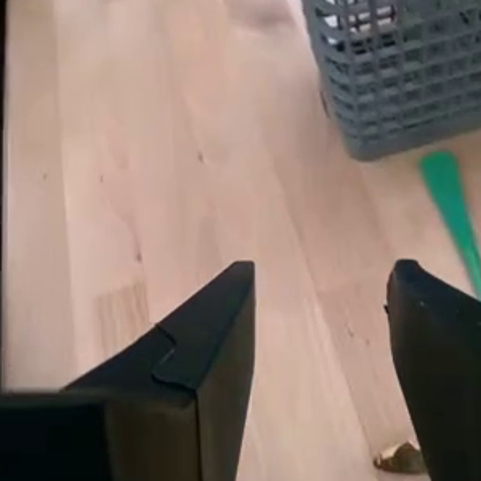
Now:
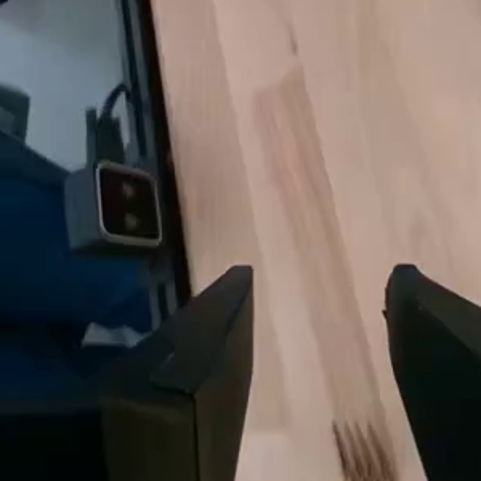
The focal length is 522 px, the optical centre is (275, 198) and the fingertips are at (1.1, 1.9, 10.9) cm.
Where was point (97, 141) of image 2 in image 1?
out of view
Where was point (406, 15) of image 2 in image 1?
[240, 238]
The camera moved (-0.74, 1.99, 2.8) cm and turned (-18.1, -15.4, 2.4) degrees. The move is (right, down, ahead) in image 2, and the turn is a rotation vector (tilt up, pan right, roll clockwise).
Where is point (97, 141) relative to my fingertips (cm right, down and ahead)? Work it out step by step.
Match in image 1: out of view, so can't triangulate
Depth by eye ≈ 29.5 cm
Right of the camera = (x - centre x) * depth / focal length = (97 - 275) * 29.5 / 522 = -10.1 cm
Down from the camera = (y - centre y) * depth / focal length = (141 - 198) * 29.5 / 522 = -3.2 cm
From the fingertips = (right, down, depth) - fingertips = (-10.1, -3.2, 29.5) - (1.1, 1.9, 10.9) = (-11.2, -5.1, 18.6) cm
Is that point where the fingertips would close? no
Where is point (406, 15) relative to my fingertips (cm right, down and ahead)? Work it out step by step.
Match in image 1: (240, 238)
Lens distortion: small
Corrected for the turn = (240, 238) rotated by (18.1, 15.4, -2.4) degrees = (382, 67)
Parallax in y = 67 - 15 = 52 px
Pixels from centre = 67 - 198 = -131 px
Depth = (focal length * move down - pixels from centre * move ahead) / parallax = (522 * 1.99 - (-131) * 2.8) / 52 = (1038.78 - (-366.8)) / 52 = 1405.58 / 52 = 27.0 cm
Right of the camera = (x - centre x) * depth / focal length = (406 - 275) * 27.0 / 522 = 6.8 cm
Down from the camera = (y - centre y) * depth / focal length = (15 - 198) * 27.0 / 522 = -9.5 cm
From the fingertips = (right, down, depth) - fingertips = (6.8, -9.5, 27.0) - (1.1, 1.9, 10.9) = (5.7, -11.4, 16.1) cm
Is that point where the fingertips would close? no
